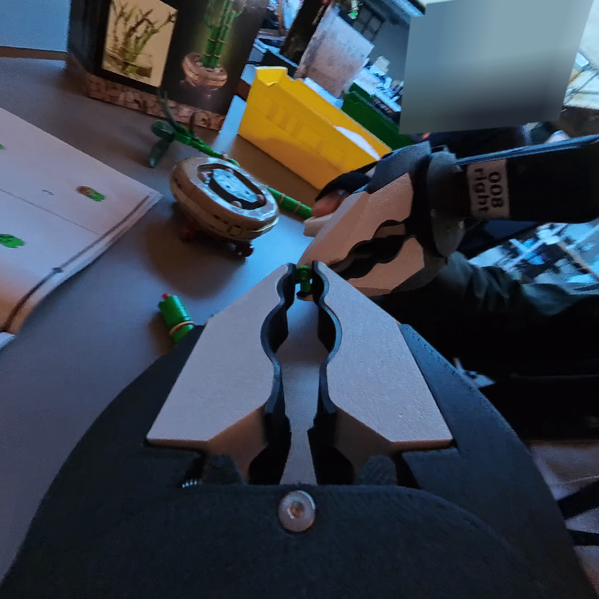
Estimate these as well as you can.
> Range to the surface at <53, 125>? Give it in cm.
29.6
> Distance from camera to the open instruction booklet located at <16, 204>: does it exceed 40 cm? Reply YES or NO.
NO
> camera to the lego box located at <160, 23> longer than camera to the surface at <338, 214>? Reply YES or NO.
YES
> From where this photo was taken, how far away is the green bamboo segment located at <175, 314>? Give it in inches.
8.5
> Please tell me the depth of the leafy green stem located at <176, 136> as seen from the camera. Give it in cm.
34.1
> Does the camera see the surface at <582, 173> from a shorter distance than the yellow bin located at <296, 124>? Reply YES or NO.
YES
